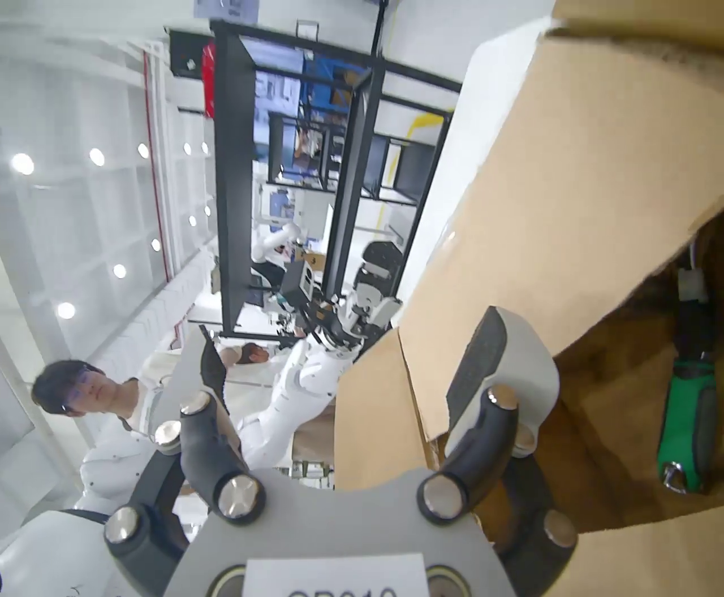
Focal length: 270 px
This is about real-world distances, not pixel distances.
distance from the point at 477,435 to the point at 393,424? Roughly 19.9cm.
Which one is more distant from the lens: the point at 477,435 or the point at 225,236? That would be the point at 225,236.
How far is the point at 548,431 from where the picture was taken? The point at 548,431 sits about 24.8cm away.
If I'm looking through this camera, how far away is the point at 491,385? 7.3cm from the camera.
What is the Euclidean distance between the point at 548,431 and the point at 225,236? Roughly 71.9cm.
Now determine: the point at 393,424 or the point at 95,564, which is farther from the camera? Farther: the point at 95,564
What distance is there between the point at 95,564 and the point at 605,467? I'd say 60.4cm.
